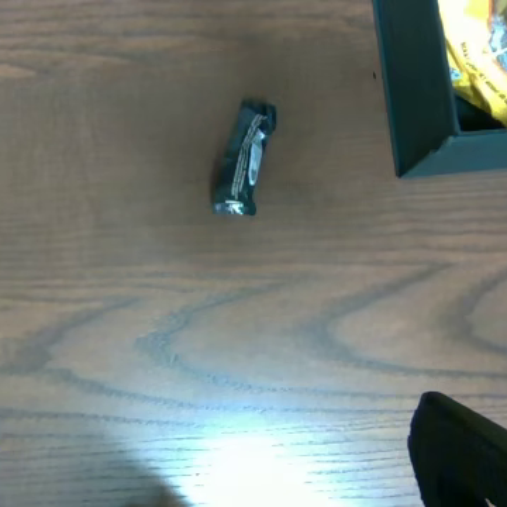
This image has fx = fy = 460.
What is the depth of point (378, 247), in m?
0.320
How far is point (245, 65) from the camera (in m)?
0.343
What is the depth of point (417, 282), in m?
0.315
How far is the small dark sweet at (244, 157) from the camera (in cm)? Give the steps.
Physical size ≈ 8.2 cm
Opposite edges: (232, 212), (258, 101)
Apparent size = √((258 − 232)² + (212 − 101)²) = 114 px
Distance = focal length × physical size ÷ apparent size = 460 × 8.2 ÷ 114 = 33.1 cm
